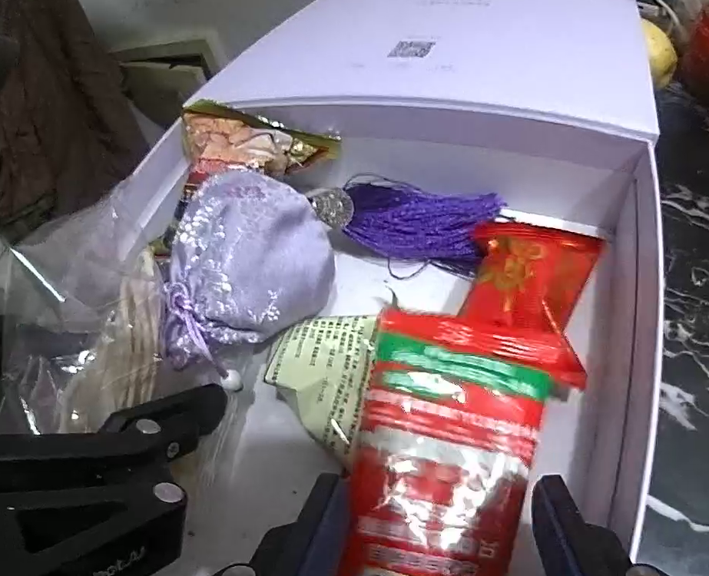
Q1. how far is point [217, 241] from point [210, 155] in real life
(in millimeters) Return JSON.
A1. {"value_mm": 53}

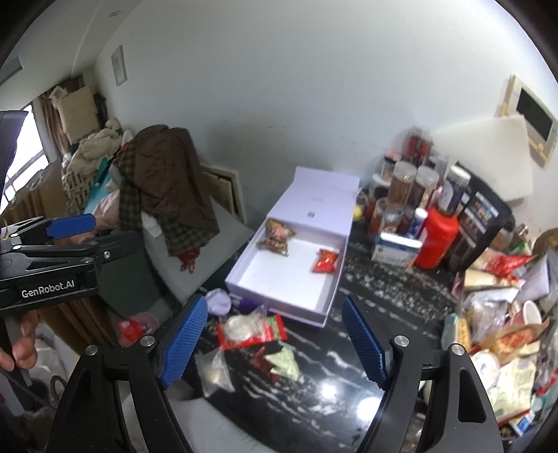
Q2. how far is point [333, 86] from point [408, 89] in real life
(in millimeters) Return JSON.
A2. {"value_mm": 242}

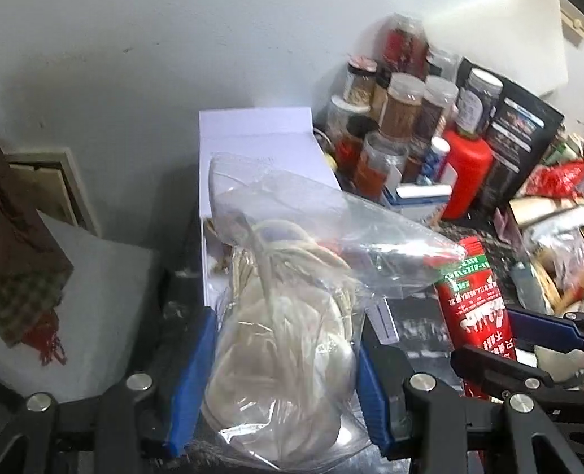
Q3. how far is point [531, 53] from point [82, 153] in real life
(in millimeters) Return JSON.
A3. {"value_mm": 1125}

